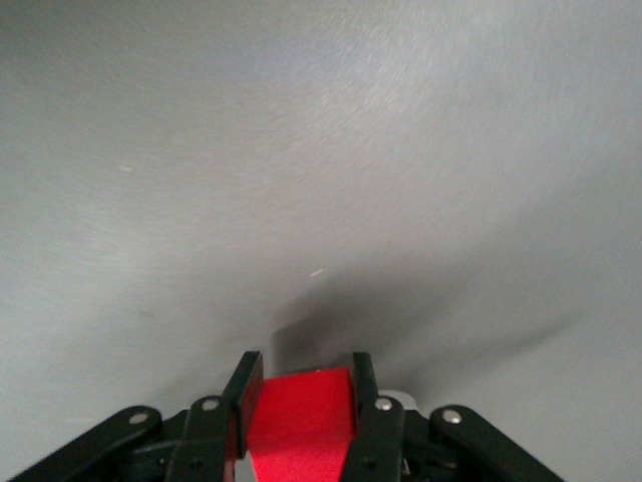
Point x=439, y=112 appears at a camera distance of 154 millimetres.
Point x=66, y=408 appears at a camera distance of 172 millimetres.
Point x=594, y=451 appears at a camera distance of 177 millimetres.
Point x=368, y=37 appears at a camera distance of 150 millimetres.
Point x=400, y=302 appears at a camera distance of 166 millimetres.
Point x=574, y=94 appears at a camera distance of 153 millimetres.
